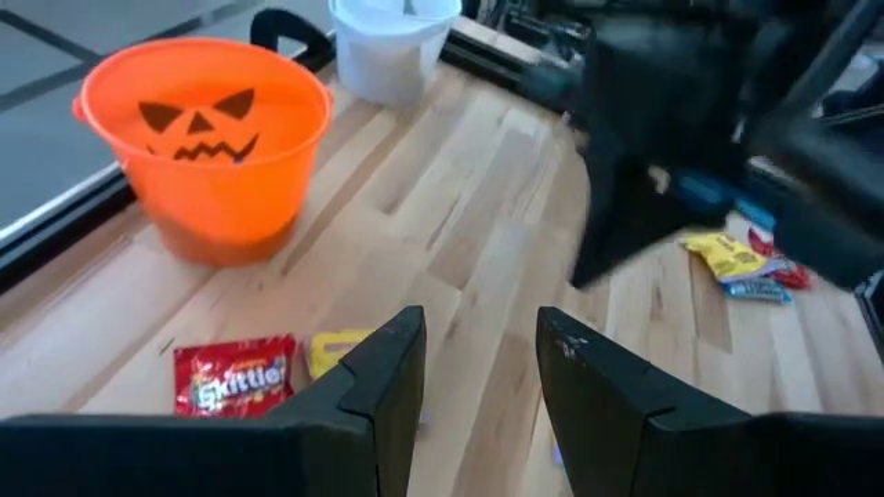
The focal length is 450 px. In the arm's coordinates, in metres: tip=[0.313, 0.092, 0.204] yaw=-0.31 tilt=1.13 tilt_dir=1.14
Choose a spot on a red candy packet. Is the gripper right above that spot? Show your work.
Red candy packet: at (231, 374)
Where the gripper would land: below the picture
Offset right in the picture ≈ -0.103 m
Offset up in the picture ≈ 0.078 m
Picture right, in the arm's axes = (cos(yaw), sin(yaw)) = (cos(-0.31), sin(-0.31)) = (0.952, -0.305)
Picture up, in the arm's axes = (-sin(yaw), cos(yaw)) = (0.305, 0.952)
Move = offset right × picture right + offset up × picture up = -0.103 × (0.952, -0.305) + 0.078 × (0.305, 0.952) = (-0.074, 0.106) m
Target = tip + move = (0.313, 0.092) + (-0.074, 0.106) = (0.239, 0.198) m
Distance to move = √((-0.074)² + 0.106²) = 0.129 m
Lined up (within 0.02 m)? 0.129 ≥ 0.02, so no
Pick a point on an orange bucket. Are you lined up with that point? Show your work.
Orange bucket: at (207, 111)
Where the gripper would land: below the picture
Offset right in the picture ≈ -0.177 m
Offset up in the picture ≈ 0.273 m
Picture right, in the arm's axes = (cos(yaw), sin(yaw)) = (cos(-0.31), sin(-0.31)) = (0.952, -0.305)
Picture up, in the arm's axes = (-sin(yaw), cos(yaw)) = (0.305, 0.952)
Move = offset right × picture right + offset up × picture up = -0.177 × (0.952, -0.305) + 0.273 × (0.305, 0.952) = (-0.085, 0.314) m
Target = tip + move = (0.313, 0.092) + (-0.085, 0.314) = (0.228, 0.406) m
Distance to move = √((-0.085)² + 0.314²) = 0.325 m
Lined up (within 0.02 m)? 0.325 ≥ 0.02, so no
